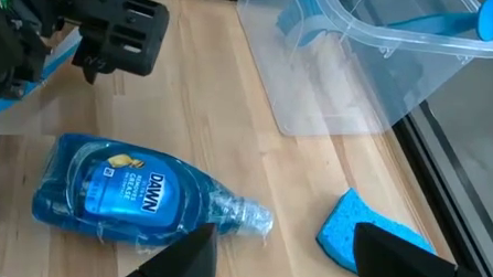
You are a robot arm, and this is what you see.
If I draw an arrow from the blue sponge to the gripper, does it point right or left? Format: JSON
Answer: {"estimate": "left"}
From the camera's view, which side of the gripper, right or left, is opposite the side the blue sponge is on? Format: JSON
Answer: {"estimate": "left"}
If the gripper pushed the soap bottle near (119, 192) sideways away from itself, which way would the soap bottle near (119, 192) slide, right or left, from the camera's view? Format: JSON
Answer: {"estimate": "left"}
